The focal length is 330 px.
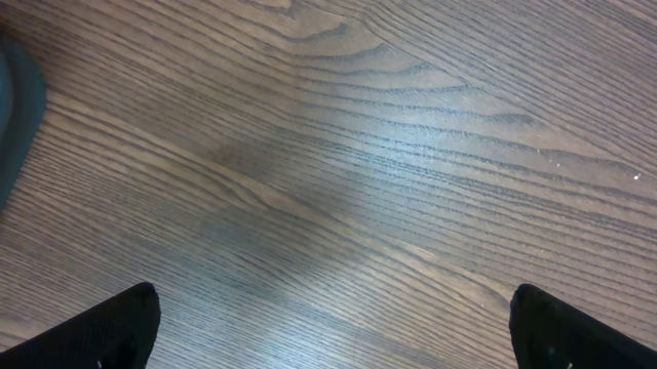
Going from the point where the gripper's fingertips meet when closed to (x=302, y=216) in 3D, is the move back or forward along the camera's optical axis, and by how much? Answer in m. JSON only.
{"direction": "forward", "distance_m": 0.142}

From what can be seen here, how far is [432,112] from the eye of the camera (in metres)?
0.231

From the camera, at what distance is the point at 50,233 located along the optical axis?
232 mm

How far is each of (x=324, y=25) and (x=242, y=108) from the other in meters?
0.078

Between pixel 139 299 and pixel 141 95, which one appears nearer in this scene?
pixel 139 299

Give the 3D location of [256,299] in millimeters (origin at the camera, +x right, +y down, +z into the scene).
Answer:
(-55, 84, 243)

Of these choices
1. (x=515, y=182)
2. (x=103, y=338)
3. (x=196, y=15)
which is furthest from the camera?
(x=515, y=182)

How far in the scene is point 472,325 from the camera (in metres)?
0.252

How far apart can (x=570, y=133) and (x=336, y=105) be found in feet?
0.553

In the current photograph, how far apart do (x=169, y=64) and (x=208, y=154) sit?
0.065m

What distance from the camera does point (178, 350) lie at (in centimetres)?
24.6

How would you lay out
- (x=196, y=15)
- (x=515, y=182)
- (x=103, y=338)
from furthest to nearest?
1. (x=515, y=182)
2. (x=196, y=15)
3. (x=103, y=338)

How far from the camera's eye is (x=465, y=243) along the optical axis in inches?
9.58

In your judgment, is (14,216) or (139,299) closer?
(139,299)

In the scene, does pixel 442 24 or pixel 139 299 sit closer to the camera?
pixel 139 299

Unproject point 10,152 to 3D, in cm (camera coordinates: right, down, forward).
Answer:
(-19.8, -2.1, 20.4)

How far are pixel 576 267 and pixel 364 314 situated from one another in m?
0.163

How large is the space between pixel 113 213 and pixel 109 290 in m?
0.057

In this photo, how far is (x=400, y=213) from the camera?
9.41 inches

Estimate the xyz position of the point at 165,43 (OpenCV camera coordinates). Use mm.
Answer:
(-110, -95, 219)

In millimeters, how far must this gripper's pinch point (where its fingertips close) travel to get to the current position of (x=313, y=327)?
169

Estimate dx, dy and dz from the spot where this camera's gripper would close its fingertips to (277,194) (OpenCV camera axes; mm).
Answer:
(-37, -28, 139)

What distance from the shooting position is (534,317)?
0.078 metres

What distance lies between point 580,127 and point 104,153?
13.17 inches

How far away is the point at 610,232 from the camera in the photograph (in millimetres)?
246

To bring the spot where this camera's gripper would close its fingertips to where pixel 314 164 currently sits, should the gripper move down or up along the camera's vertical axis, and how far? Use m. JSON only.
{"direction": "up", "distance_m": 0.049}

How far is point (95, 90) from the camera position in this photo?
22.1 centimetres
